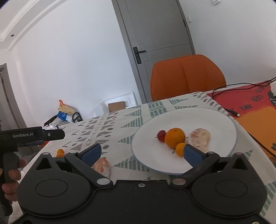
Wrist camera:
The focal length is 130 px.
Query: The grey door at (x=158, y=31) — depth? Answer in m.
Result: Estimated at 1.431 m.
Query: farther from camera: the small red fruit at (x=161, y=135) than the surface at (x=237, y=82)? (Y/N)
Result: N
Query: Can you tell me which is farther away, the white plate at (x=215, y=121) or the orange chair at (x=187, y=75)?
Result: The orange chair sits farther back.
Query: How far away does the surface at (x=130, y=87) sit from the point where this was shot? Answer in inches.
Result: About 68.7 in.
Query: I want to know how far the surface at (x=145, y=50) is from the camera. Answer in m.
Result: It's roughly 1.540 m from the lens.
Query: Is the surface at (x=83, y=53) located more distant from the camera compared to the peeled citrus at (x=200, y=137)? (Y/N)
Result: Y
